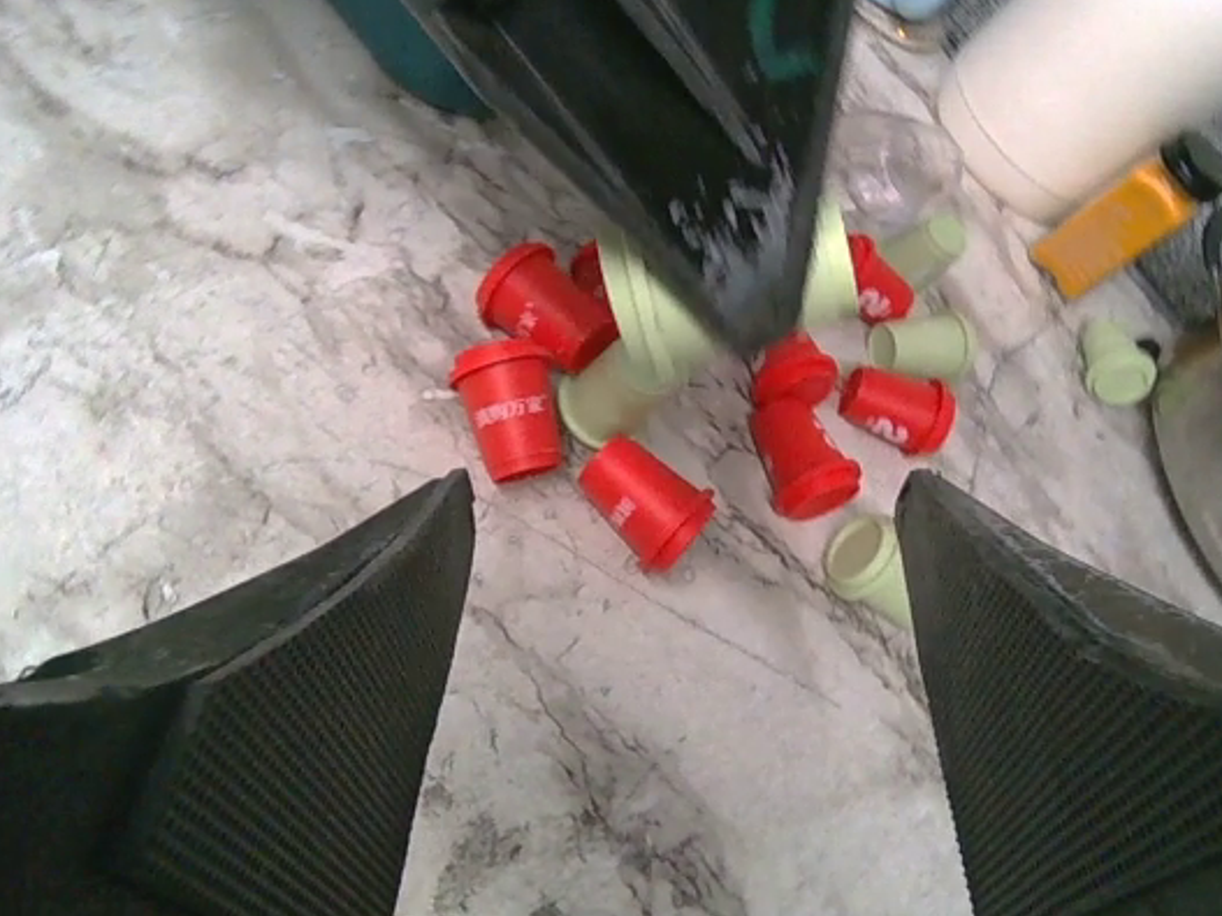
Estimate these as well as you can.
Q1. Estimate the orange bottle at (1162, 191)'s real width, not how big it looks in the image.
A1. 3.7 cm, roughly.

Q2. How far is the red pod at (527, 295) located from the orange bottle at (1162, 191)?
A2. I get 36.1 cm.

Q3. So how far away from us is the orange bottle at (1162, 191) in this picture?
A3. Depth: 48.8 cm.

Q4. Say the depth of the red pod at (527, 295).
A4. 31.9 cm from the camera.

